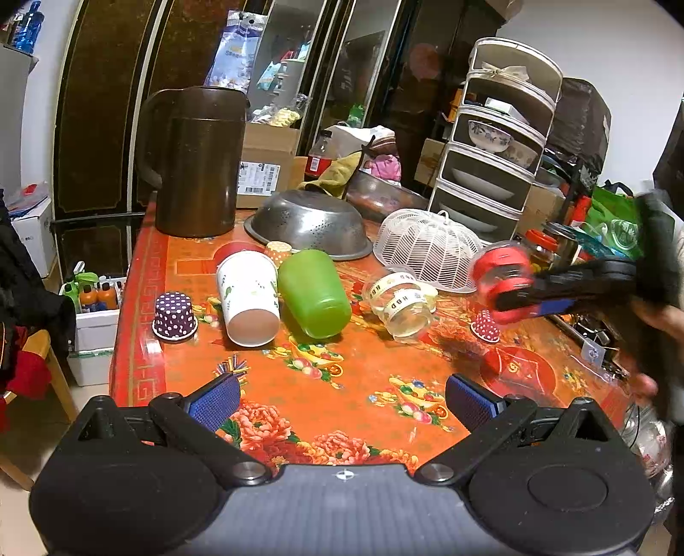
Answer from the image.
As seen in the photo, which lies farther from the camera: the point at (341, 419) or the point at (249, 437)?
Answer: The point at (341, 419).
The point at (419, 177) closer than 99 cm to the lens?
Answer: No.
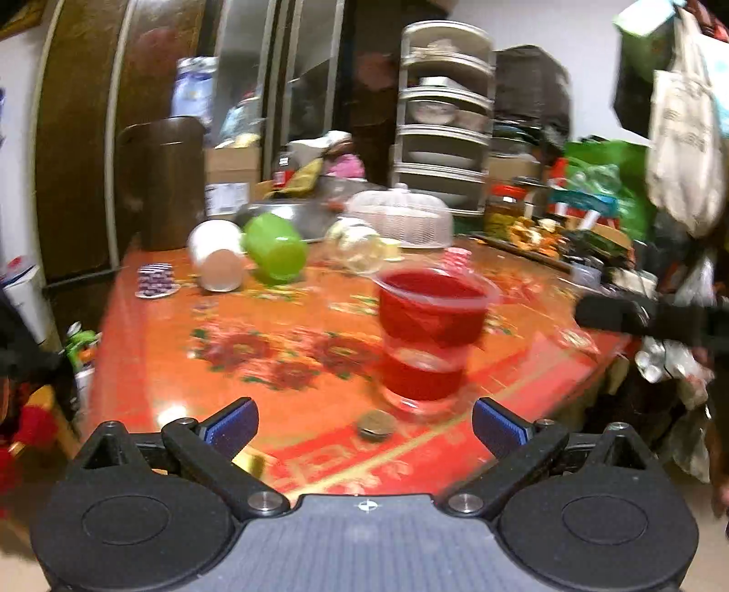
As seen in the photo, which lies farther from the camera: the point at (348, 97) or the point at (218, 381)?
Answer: The point at (348, 97).
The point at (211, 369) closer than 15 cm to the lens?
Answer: No.
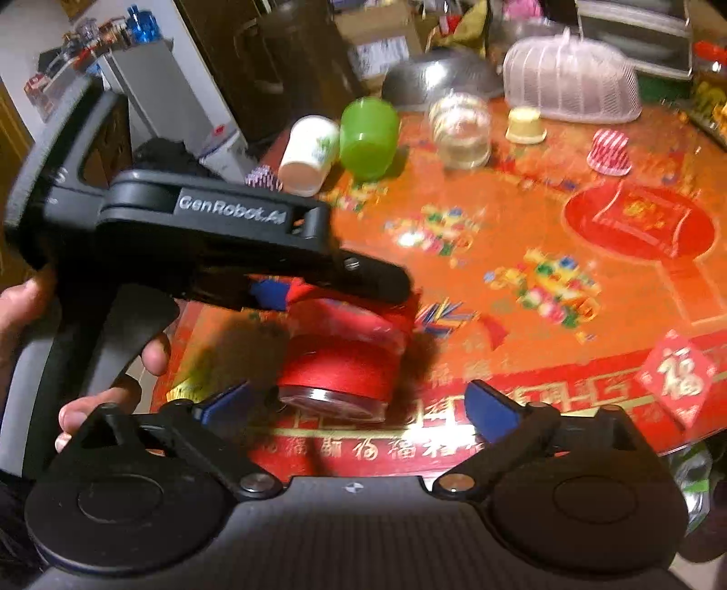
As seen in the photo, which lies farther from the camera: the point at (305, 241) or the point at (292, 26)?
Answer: The point at (292, 26).
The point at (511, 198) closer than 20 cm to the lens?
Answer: No.
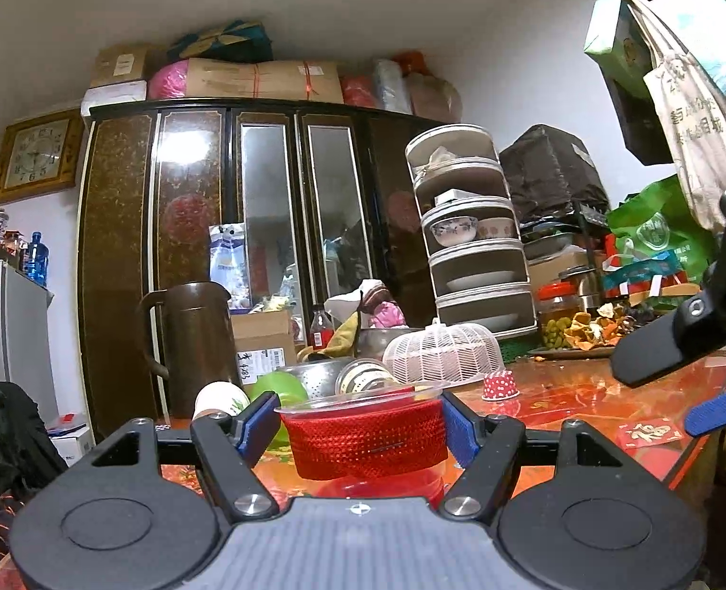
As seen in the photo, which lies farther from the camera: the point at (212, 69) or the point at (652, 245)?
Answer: The point at (212, 69).
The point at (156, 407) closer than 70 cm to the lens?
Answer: No.
